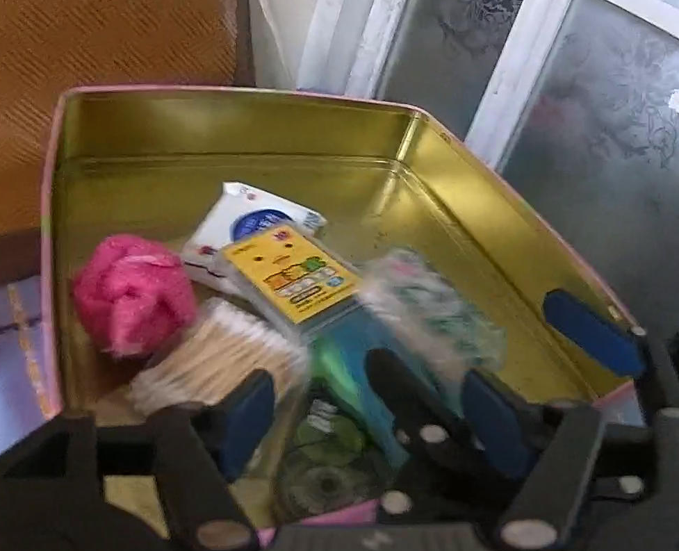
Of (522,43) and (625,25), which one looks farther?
(522,43)

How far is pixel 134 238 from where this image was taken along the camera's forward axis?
240mm

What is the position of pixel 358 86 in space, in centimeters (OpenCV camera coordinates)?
(2.1, -23.1, 60.2)

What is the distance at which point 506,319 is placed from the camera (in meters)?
0.344

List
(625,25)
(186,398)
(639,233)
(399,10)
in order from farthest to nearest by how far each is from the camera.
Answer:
1. (399,10)
2. (639,233)
3. (625,25)
4. (186,398)

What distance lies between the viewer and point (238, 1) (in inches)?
17.21

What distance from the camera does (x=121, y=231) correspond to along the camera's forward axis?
1.003 ft

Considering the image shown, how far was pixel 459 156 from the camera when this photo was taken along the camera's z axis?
1.295 feet

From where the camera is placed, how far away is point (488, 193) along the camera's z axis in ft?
1.216

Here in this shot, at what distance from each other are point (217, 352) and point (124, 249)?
0.066 meters

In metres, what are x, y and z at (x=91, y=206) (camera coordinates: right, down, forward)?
(-0.165, -0.044, 0.311)

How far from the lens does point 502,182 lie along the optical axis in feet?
1.173

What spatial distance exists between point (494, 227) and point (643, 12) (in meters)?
0.219

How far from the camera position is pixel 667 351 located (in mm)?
177

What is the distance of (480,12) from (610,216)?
24.5cm

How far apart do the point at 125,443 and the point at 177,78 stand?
1.370 ft

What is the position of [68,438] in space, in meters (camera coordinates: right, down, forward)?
(-0.049, 0.029, 0.080)

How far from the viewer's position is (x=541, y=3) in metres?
0.368

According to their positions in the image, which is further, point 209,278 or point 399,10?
point 399,10

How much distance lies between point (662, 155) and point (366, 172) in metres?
0.255

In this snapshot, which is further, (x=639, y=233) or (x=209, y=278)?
(x=639, y=233)

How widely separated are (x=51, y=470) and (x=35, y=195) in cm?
31.9

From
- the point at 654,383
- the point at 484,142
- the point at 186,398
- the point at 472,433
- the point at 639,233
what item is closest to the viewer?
the point at 472,433
